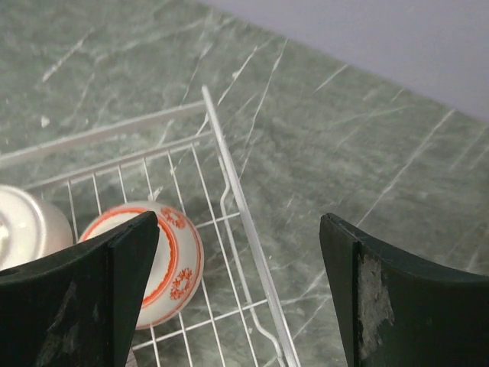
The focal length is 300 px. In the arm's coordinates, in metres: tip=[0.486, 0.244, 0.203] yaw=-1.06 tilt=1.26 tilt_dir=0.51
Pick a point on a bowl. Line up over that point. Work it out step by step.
Bowl: at (176, 275)
Going straight down, the gripper lands at: (247, 261)
Offset right in the image ≈ -0.057 m
Offset up in the image ≈ -0.021 m
Image right, in the arm's axes = (cos(yaw), sin(yaw)) = (cos(-1.06), sin(-1.06)) = (0.489, -0.872)
Image up, in the arm's axes = (-sin(yaw), cos(yaw)) = (0.872, 0.489)
Move = offset right × image right + offset up × image up = -0.057 × (0.489, -0.872) + (-0.021) × (0.872, 0.489) = (-0.046, 0.039) m
New position = tip + move = (0.486, 0.244) + (-0.046, 0.039) = (0.440, 0.283) m
Distance to move = √((-0.046)² + 0.039²) = 0.060 m
Lined up to begin with (within 0.02 m)? 0.060 ≥ 0.02, so no
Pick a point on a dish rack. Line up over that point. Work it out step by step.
Dish rack: at (272, 348)
Going straight down, the gripper lands at: (247, 261)
Offset right in the image ≈ 0.026 m
Offset up in the image ≈ -0.083 m
Image right, in the arm's axes = (cos(yaw), sin(yaw)) = (cos(-1.06), sin(-1.06)) = (0.489, -0.872)
Image up, in the arm's axes = (-sin(yaw), cos(yaw)) = (0.872, 0.489)
Move = offset right × image right + offset up × image up = 0.026 × (0.489, -0.872) + (-0.083) × (0.872, 0.489) = (-0.060, -0.063) m
New position = tip + move = (0.486, 0.244) + (-0.060, -0.063) = (0.426, 0.181) m
Distance to move = √((-0.060)² + (-0.063)²) = 0.087 m
Lined up to begin with (within 0.02 m)? 0.087 ≥ 0.02, so no
